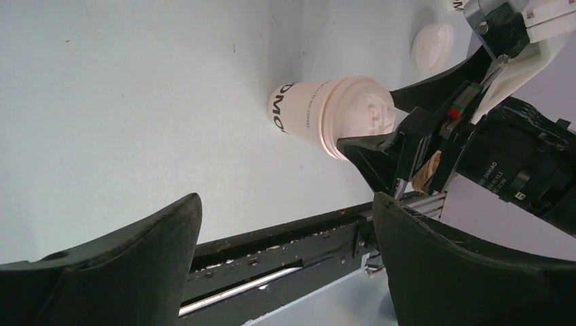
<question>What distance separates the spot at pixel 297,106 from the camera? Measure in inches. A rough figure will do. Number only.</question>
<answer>13</answer>
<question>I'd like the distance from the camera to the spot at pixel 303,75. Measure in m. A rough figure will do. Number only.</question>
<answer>0.40</answer>
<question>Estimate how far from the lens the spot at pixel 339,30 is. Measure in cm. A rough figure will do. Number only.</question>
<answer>42</answer>
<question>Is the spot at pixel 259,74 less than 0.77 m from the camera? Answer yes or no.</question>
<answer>yes</answer>
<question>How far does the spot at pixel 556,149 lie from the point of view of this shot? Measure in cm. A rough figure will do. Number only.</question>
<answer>18</answer>
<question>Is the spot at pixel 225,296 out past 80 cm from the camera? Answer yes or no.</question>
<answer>no</answer>
